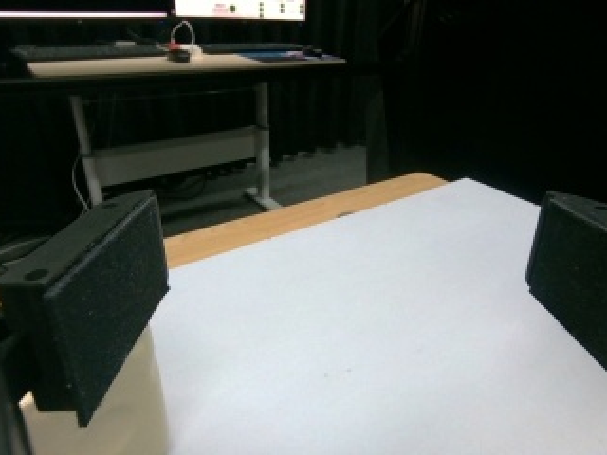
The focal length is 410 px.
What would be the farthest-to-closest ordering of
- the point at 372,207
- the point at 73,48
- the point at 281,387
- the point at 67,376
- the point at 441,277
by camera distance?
1. the point at 73,48
2. the point at 372,207
3. the point at 441,277
4. the point at 281,387
5. the point at 67,376

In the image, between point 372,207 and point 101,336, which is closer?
point 101,336

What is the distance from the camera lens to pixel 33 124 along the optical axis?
4.874 ft

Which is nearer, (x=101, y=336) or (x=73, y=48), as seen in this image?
(x=101, y=336)

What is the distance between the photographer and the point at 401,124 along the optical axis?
1.522 meters

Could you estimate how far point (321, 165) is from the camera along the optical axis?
2.551m

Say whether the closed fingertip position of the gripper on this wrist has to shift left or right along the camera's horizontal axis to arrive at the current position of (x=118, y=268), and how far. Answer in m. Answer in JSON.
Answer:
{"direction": "left", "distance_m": 0.043}

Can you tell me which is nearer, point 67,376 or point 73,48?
point 67,376

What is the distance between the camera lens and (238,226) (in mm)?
574

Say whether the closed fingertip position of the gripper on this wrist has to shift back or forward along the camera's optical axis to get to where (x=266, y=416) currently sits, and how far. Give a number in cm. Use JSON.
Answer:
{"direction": "forward", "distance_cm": 18.3}

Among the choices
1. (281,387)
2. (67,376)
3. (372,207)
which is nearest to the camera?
(67,376)

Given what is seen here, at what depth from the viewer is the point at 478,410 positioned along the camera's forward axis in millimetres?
295

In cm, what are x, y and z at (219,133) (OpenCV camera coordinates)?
(-37.6, -42.0, 185.6)

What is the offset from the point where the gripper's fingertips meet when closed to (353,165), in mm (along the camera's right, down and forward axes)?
(307, -380, 2453)

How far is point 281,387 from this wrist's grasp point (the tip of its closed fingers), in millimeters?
243

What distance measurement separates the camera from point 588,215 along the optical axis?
8.1 centimetres

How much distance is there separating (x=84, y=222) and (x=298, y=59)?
148.2 cm

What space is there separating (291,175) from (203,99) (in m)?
0.626

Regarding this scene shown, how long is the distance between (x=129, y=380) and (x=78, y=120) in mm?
1547

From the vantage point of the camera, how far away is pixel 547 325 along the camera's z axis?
0.378 metres

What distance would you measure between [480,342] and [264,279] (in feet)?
0.714

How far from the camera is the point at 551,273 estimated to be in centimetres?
8.9

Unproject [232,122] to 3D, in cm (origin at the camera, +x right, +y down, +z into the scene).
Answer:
(-38.2, -57.0, 224.2)

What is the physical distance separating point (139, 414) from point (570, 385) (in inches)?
12.31

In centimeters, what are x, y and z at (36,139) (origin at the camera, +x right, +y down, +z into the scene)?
(-96.2, -31.9, 151.1)

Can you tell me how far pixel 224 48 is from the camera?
1564 millimetres

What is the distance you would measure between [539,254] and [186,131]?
7.191ft
